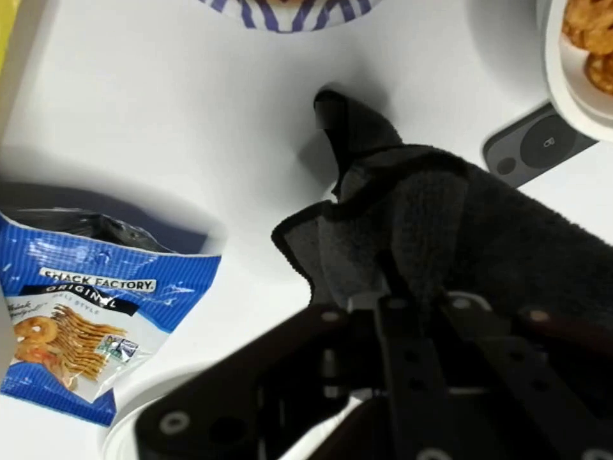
Q1. What's the difference between how far the blue snack bag @ x=93, y=306 is and how far the point at x=375, y=390 is from the camera, in inches? Answer in a sentence.
A1. Behind the point at x=375, y=390, at a greater camera distance, sits the blue snack bag @ x=93, y=306, by 6.8 in.

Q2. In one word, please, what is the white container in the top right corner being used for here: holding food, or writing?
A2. Food

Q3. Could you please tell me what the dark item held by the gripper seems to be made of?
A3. Soft, fuzzy fabric

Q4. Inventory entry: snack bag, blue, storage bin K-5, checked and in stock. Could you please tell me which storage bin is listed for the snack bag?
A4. The snack bag is listed in storage bin K-5.

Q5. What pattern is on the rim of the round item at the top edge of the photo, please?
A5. Blue-purple stripes on white

